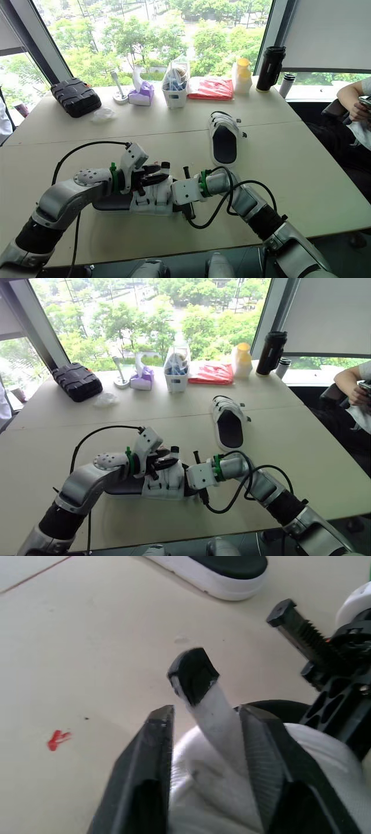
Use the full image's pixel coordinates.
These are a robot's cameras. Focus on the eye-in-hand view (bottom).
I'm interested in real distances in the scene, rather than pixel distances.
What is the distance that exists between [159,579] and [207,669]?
18.3 cm

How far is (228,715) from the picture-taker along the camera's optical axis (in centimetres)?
9.3

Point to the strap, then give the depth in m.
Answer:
(197, 675), 0.088 m

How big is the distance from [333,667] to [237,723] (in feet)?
0.243

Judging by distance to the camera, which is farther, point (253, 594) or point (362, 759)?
point (253, 594)

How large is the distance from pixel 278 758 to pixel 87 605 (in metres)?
0.200

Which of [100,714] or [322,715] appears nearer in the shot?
[322,715]

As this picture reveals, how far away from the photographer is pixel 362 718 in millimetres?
101

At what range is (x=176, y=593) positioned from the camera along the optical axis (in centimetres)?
22.7

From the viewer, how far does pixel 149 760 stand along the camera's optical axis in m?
0.064

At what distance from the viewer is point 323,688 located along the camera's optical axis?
5.03 inches

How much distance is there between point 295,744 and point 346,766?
0.131 feet

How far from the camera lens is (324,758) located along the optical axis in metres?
0.090

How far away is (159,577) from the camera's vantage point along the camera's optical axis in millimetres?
235

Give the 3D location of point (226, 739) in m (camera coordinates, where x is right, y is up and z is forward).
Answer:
(0.016, -0.017, 0.089)

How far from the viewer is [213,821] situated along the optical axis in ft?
0.274

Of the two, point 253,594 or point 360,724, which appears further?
point 253,594

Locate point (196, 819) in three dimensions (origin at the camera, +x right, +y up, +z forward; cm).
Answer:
(0.4, -4.5, 8.4)
